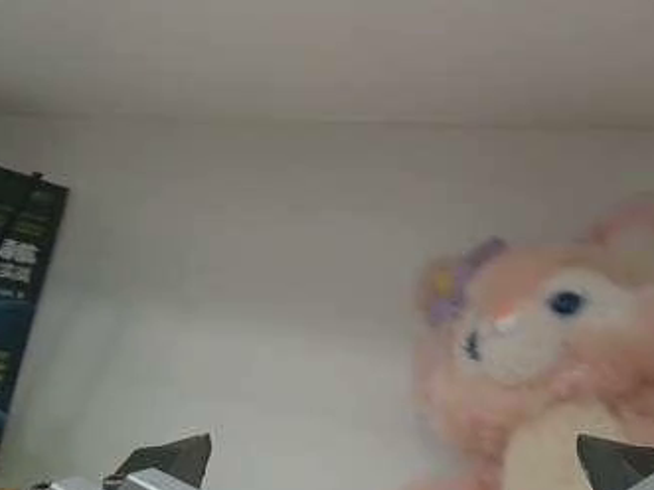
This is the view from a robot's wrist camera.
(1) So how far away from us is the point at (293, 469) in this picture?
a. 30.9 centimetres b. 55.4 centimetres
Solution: b
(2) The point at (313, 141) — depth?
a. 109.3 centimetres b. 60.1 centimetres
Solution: b
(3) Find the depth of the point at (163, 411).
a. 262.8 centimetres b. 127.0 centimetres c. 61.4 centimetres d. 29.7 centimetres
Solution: c
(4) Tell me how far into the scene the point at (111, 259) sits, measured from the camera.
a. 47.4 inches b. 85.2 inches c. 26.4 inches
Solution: c
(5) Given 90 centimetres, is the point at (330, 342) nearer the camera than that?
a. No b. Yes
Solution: b
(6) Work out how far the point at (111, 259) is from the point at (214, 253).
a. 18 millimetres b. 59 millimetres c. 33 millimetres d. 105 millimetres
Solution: d
